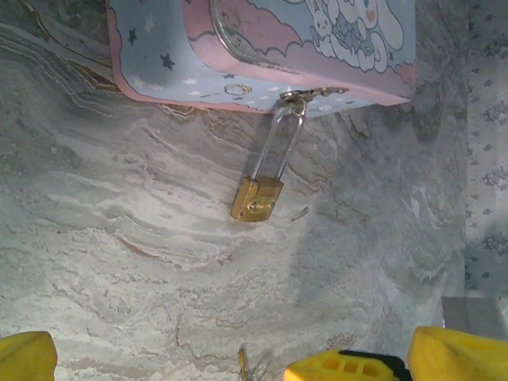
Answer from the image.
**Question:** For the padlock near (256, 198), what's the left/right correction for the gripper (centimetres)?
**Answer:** right by 1.6 centimetres

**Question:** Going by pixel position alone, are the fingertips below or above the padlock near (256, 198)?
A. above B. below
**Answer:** B

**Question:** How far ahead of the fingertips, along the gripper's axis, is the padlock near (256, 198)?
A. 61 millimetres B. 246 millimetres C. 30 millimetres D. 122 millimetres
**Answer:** D

